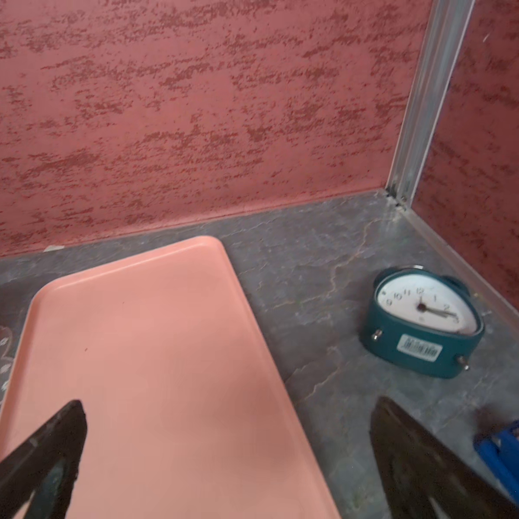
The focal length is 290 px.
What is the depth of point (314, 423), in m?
0.257
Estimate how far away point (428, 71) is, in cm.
39.8
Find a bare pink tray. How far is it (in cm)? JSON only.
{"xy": [143, 339], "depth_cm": 33.7}
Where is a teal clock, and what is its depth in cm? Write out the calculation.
Position in the image: (423, 330)
Edges: (408, 368), (439, 275)
Size in pixels = sqrt((439 - 408)^2 + (368 - 275)^2) = 98 px
Actual size ≈ 9.0 cm
Distance = focal length * actual size / size in pixels = 290 * 9.0 / 98 = 26.6 cm
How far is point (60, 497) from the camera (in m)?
0.082
